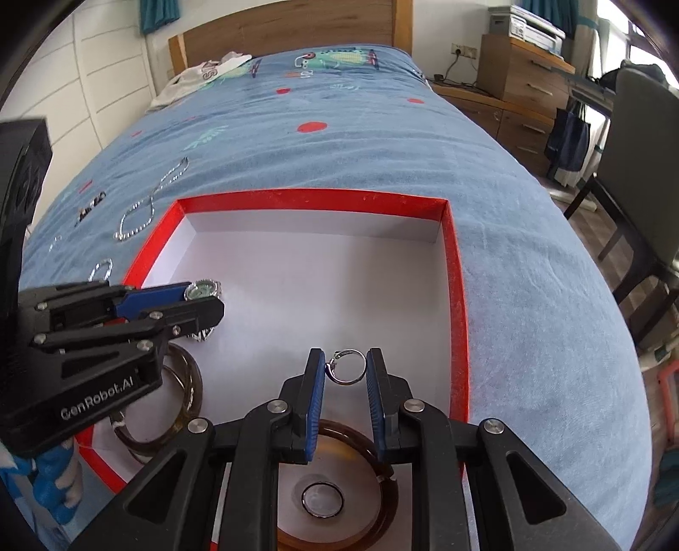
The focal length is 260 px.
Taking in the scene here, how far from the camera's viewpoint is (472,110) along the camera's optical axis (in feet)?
3.380

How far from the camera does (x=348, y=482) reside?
9.6cm

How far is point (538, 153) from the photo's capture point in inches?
43.97

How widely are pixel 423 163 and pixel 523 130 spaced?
4.788 feet

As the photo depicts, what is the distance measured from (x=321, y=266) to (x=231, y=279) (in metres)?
0.060

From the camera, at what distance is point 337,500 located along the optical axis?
9.1 centimetres

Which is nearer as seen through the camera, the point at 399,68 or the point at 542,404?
the point at 542,404

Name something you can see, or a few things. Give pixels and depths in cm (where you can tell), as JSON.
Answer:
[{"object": "watch", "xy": [204, 290], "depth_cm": 14.6}, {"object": "ring", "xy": [348, 367]}]

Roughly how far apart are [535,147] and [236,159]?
166.7cm

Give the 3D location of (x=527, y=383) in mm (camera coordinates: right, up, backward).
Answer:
(99, -51, -111)

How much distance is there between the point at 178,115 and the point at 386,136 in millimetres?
727

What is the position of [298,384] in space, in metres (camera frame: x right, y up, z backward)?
(-0.018, -0.036, -0.093)

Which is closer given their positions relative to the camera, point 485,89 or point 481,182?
point 481,182

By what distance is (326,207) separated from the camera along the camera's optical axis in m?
0.160

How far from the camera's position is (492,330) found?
13.1cm

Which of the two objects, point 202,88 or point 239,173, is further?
point 202,88

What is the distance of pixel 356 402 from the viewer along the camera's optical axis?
0.117 m

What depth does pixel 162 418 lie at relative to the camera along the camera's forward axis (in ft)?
0.361
